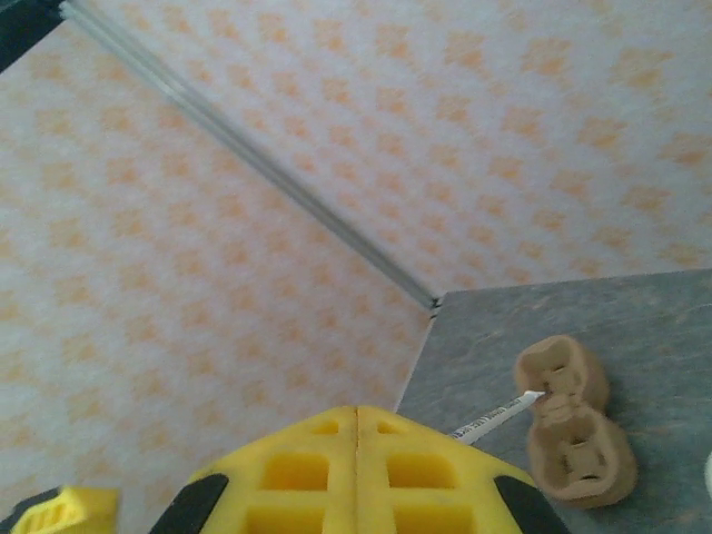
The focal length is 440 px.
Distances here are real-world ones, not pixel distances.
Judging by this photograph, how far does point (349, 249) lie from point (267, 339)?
283mm

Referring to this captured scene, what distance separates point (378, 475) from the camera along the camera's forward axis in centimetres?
6.4

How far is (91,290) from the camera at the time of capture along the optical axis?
2.368 feet

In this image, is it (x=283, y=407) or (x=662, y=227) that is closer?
(x=662, y=227)

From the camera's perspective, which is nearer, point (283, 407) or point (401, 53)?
point (401, 53)

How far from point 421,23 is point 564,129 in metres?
0.222

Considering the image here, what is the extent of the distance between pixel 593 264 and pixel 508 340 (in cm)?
20.6

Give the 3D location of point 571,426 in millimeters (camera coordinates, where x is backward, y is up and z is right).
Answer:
(-560, -212, 274)

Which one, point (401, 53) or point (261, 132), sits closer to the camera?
point (401, 53)

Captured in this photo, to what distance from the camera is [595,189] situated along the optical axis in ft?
1.984

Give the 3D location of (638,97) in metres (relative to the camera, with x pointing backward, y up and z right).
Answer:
(-0.473, 0.183, 0.305)

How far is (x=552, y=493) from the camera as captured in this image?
52.6 centimetres

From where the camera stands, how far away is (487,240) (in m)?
0.818

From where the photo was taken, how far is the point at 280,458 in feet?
0.231

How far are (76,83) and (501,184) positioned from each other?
73.9 centimetres

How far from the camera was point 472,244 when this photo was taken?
854 mm

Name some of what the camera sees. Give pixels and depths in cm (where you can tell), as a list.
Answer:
- straw [495,417]
- brown pulp cup carrier [573,423]: 55.7 cm

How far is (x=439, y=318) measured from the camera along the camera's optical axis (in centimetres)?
101.9
